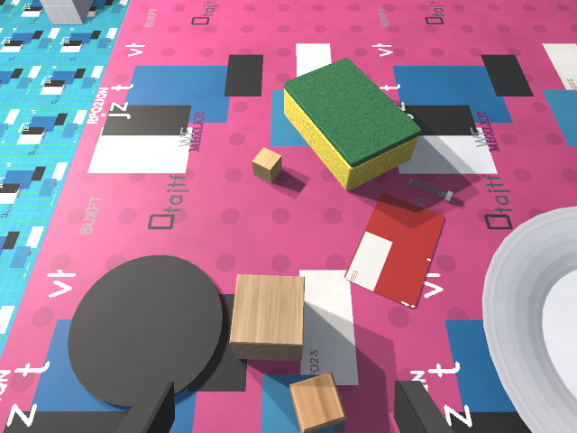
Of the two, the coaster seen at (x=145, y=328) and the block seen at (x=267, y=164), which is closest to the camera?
coaster
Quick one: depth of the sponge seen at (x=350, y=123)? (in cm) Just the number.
32.7
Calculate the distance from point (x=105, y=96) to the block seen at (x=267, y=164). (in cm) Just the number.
19.2
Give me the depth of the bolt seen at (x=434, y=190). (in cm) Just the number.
33.1
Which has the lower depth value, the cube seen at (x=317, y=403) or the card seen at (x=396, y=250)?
cube
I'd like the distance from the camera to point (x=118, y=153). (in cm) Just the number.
35.9
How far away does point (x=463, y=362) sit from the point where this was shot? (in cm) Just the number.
26.5
